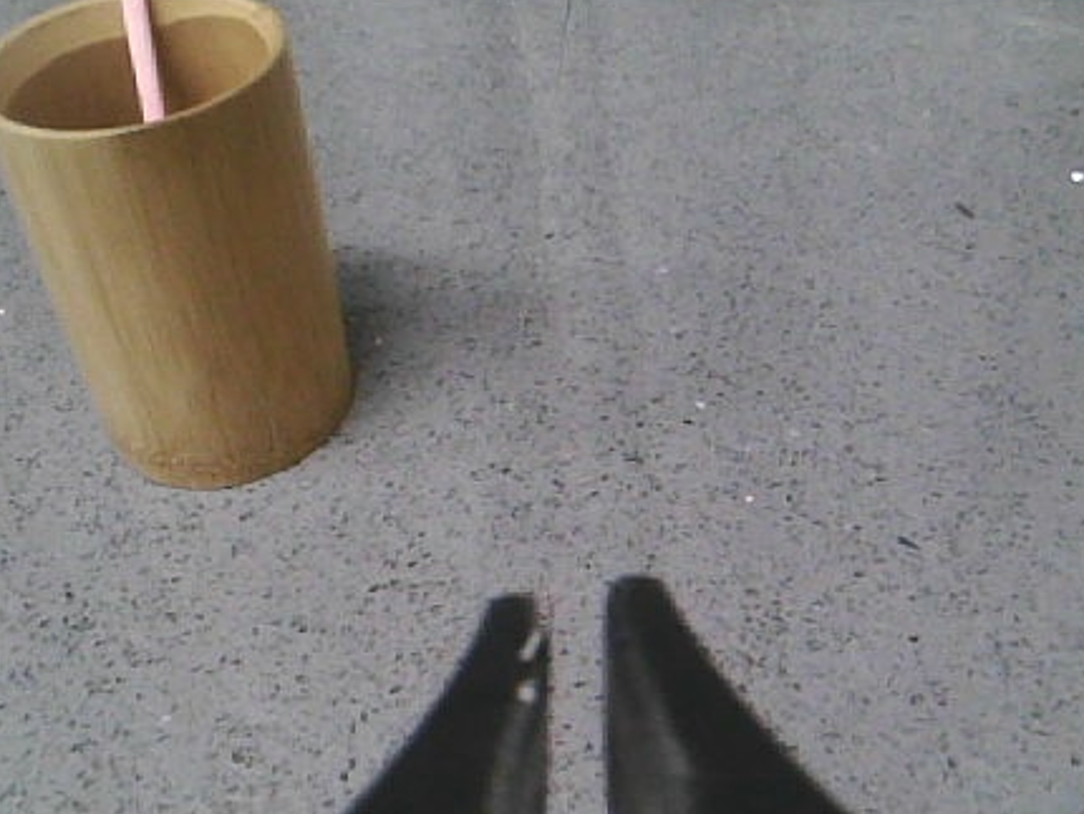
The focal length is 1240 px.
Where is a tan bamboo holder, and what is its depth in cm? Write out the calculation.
Position in the image: (175, 230)
Edge pixels: (49, 286), (313, 180)
Span in pixels = √((313 - 49)² + (286 - 180)²) = 284 px
Physical span ≈ 7.6 cm
Depth = focal length · physical span / span in pixels = 1240 · 7.6 / 284 = 33.2 cm
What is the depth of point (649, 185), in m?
0.51
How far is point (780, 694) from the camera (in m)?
0.33
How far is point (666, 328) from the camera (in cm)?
43.8
